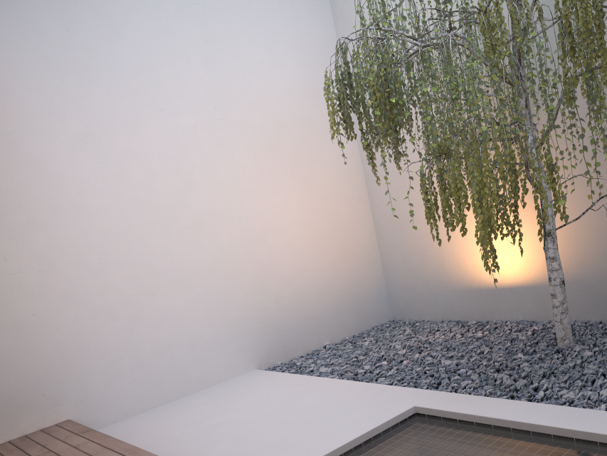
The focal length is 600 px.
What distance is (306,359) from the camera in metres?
5.06

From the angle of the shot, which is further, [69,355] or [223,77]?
[223,77]

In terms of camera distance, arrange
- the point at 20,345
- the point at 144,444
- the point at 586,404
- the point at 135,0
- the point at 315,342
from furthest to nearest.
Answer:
the point at 315,342, the point at 135,0, the point at 20,345, the point at 144,444, the point at 586,404

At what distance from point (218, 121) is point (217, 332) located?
165cm

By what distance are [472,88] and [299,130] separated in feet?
9.77

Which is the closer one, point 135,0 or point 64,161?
point 64,161

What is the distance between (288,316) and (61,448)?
2.02 metres

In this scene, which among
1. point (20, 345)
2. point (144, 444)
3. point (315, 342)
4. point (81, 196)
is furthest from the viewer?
point (315, 342)

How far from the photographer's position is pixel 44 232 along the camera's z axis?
4.40 metres

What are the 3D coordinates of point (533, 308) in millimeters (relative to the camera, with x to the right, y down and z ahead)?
(1762, 615, 4385)

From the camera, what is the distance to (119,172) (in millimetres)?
4681

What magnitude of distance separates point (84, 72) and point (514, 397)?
3.59m

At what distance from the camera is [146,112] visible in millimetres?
4829

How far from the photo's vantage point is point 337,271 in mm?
5560

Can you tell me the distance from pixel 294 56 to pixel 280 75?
236mm

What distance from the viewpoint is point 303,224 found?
5.42 metres

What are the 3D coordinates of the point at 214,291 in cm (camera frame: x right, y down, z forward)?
(-65, 49, 494)

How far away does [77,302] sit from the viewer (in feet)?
14.6

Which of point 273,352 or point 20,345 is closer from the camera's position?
point 20,345

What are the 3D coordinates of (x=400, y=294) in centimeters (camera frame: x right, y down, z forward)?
(91, 63, 569)

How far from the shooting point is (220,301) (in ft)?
16.2

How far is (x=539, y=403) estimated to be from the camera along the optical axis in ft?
8.81

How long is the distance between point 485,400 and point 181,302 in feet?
8.57
